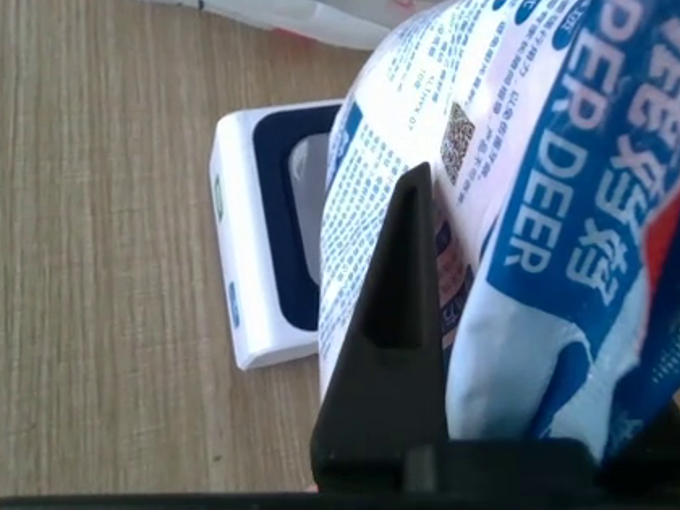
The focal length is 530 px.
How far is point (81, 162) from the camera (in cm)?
23.5
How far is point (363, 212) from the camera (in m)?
0.137
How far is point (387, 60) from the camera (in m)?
0.141
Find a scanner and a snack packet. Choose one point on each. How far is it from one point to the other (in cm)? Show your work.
Scanner: pixel (269, 235), depth ≈ 19.3 cm
Snack packet: pixel (578, 154), depth ≈ 5.7 cm
Difference in the image plane ≈ 7.3 cm
Depth difference = 19.3 − 5.7 = 13.6 cm
Distance = √(difference in the image plane² + depth difference²) = √(7.3² + 13.6²) = 15.4 cm
